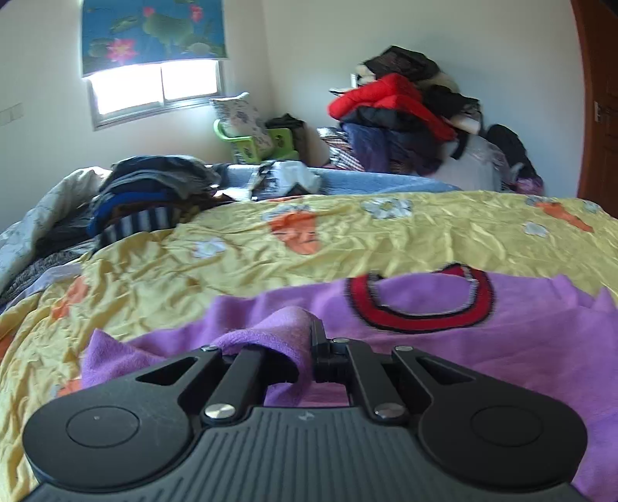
[request] Let me check the distance from the point at (409, 224) to the point at (338, 64).
A) 2.1 m
B) 1.1 m
C) 0.5 m
[reply] A
[request] From this vantage point, how far off is the point at (409, 224)?
A) 0.6 m
B) 0.5 m
[reply] B
[request] distance camera the point at (338, 64)
A) 0.9 m
B) 1.9 m
[reply] B
[request] Depth of the point at (381, 81) from the viewer?
A) 1.2 m
B) 10.8 m
C) 2.5 m
D) 5.2 m
[reply] A
[request] Does the point at (143, 282) or the point at (526, 308) sit farther from the camera?
A) the point at (143, 282)
B) the point at (526, 308)
[reply] A
[request] depth of the point at (232, 17)
A) 7.0 m
B) 1.8 m
C) 13.6 m
D) 3.6 m
[reply] B
[request] How much distance separates the camera from the point at (140, 129)?
A) 1.6 m
B) 2.9 m
C) 0.9 m
[reply] A
[request] How far from the point at (232, 17) is the point at (381, 81)?
A) 6.4 m
B) 1.7 m
C) 2.6 m
D) 4.1 m
[reply] B
